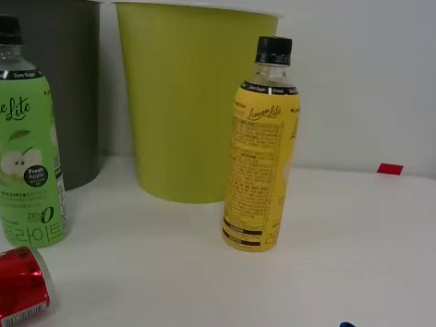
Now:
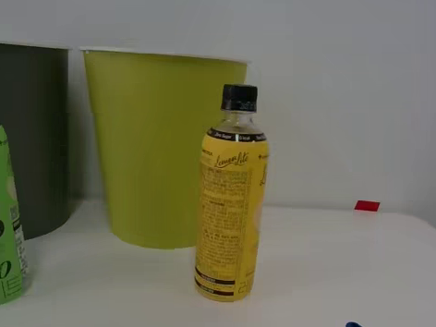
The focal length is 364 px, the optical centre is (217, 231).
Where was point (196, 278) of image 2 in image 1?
[224, 229]
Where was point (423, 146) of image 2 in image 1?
out of view
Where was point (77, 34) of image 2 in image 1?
out of view
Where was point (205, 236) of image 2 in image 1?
[235, 188]
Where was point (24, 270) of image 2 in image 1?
[64, 216]
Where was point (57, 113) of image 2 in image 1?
[90, 67]
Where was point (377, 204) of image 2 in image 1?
[400, 168]
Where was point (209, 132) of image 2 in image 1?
[243, 85]
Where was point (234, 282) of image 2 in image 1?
[261, 232]
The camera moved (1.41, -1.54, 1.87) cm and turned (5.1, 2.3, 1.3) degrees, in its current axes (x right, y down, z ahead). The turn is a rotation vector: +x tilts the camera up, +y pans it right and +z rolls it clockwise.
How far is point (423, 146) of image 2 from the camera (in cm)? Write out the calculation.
Same point in image 1: out of view, so can't triangulate
Estimated depth ≈ 61.4 cm
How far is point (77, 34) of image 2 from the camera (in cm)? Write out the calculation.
Same point in image 1: out of view, so can't triangulate
Estimated depth ≈ 50.2 cm
